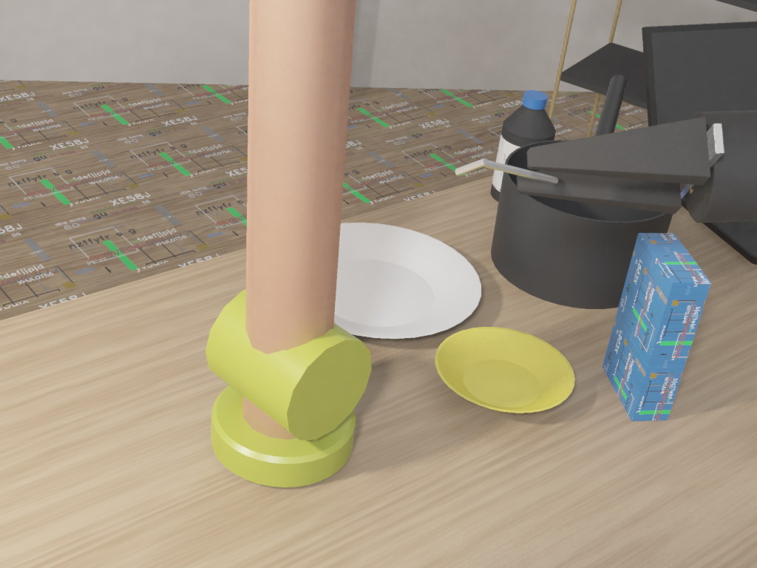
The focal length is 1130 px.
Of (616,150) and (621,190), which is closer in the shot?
(616,150)

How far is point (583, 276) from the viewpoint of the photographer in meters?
1.256

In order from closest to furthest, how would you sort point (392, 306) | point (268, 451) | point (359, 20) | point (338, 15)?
1. point (338, 15)
2. point (268, 451)
3. point (392, 306)
4. point (359, 20)

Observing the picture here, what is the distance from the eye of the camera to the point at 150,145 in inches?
127.62

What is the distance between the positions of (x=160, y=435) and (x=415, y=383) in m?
0.259

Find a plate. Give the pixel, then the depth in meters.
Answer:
(504, 370), 1.159 meters

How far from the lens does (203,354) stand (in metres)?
1.133

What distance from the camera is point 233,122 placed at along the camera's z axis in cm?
342.7

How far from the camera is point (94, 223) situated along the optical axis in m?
2.849

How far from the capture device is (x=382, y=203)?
3100 mm

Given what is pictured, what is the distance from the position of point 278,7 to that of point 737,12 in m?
3.457

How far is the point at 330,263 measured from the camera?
905mm

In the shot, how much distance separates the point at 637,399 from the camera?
110.3cm

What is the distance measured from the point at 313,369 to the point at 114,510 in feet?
0.672

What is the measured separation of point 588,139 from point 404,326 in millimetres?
446

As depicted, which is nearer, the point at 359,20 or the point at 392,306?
the point at 392,306

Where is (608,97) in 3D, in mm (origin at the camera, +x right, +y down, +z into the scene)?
(297, -240, 1464)

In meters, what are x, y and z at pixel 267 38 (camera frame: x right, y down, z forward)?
(-0.077, -0.171, 0.787)
